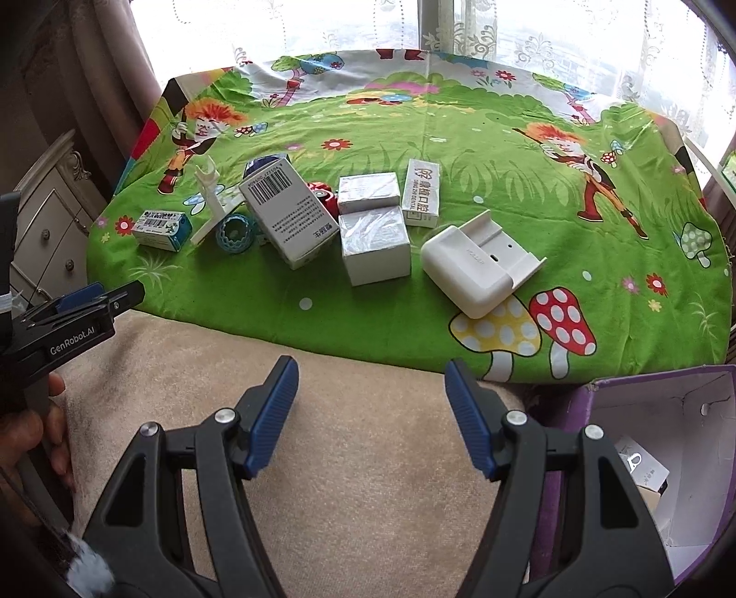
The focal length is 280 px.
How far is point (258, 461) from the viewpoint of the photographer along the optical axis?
0.213 feet

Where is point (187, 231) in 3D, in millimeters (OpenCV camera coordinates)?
(-192, -57, 245)

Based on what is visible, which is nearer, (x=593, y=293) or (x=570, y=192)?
(x=593, y=293)

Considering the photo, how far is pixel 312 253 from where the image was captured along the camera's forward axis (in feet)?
0.621

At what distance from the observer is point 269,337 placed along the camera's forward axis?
182 millimetres

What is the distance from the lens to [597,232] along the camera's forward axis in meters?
0.214

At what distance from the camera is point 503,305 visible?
0.179 m

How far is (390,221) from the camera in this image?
185 millimetres

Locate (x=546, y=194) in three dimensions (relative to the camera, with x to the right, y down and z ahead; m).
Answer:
(0.184, -0.097, 0.247)

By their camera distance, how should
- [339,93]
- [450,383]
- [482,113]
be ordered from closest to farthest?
[450,383] < [482,113] < [339,93]

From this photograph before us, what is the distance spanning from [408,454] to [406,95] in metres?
0.527

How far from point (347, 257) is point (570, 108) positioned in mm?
575

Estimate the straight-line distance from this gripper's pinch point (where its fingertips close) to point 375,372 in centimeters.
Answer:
2.6

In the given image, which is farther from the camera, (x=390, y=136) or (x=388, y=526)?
(x=390, y=136)

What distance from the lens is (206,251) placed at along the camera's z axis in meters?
0.232

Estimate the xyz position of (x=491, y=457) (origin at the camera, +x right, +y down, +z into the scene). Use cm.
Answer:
(3.3, 4.8, 6.3)

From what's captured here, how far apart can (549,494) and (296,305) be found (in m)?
0.222

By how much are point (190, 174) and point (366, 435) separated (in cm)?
39.7

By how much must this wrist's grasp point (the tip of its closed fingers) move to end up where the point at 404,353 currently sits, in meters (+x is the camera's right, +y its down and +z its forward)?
(0.018, 0.005, 0.041)

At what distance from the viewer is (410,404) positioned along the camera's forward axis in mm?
130

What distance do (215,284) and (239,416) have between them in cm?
16.9

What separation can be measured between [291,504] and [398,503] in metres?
0.041

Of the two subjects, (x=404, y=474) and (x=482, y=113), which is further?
(x=482, y=113)

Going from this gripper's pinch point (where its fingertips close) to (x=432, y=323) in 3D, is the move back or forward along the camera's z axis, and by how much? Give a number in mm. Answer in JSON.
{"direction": "forward", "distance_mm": 50}

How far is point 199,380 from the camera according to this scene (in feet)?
0.404

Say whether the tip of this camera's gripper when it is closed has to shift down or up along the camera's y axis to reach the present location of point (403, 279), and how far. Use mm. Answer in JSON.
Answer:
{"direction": "up", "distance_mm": 41}

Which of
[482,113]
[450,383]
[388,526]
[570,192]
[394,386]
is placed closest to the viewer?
[388,526]
